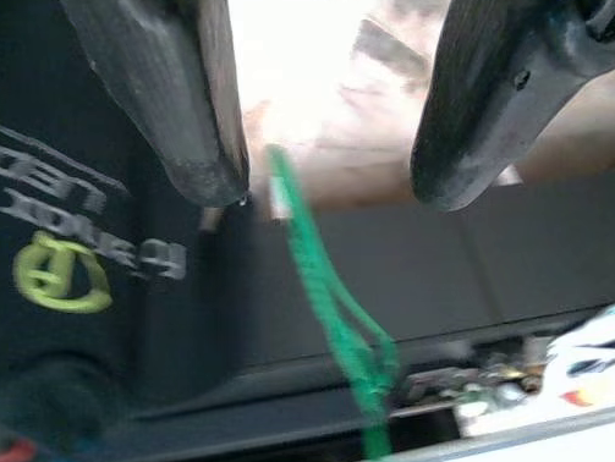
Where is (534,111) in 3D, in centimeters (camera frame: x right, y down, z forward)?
(3.1, -1.6, 6.6)

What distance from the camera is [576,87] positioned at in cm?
6.3

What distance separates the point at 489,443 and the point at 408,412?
73.1cm

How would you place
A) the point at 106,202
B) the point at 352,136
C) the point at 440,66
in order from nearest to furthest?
1. the point at 440,66
2. the point at 106,202
3. the point at 352,136

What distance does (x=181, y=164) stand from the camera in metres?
0.077

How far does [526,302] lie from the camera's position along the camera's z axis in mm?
967

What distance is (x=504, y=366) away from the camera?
1.073 m

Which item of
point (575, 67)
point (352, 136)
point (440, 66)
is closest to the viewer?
point (575, 67)

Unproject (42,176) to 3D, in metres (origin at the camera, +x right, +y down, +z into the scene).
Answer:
(-0.232, -0.048, 0.434)

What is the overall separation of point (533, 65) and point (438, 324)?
933 millimetres

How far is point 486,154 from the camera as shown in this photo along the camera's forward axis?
2.98 inches

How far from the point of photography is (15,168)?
0.419 meters

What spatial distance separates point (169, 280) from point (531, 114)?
447mm

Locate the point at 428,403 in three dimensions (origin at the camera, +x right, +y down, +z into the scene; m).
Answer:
(0.272, 0.387, 1.098)

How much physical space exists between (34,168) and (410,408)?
0.911 metres

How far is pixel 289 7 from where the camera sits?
36.91 inches

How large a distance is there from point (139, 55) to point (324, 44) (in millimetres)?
1029

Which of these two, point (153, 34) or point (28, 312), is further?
point (28, 312)

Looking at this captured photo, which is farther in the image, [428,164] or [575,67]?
[428,164]

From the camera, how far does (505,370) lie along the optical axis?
109.8 centimetres

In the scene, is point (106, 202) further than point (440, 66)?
Yes

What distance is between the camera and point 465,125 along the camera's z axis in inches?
2.88

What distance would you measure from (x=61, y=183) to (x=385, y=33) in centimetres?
78.9
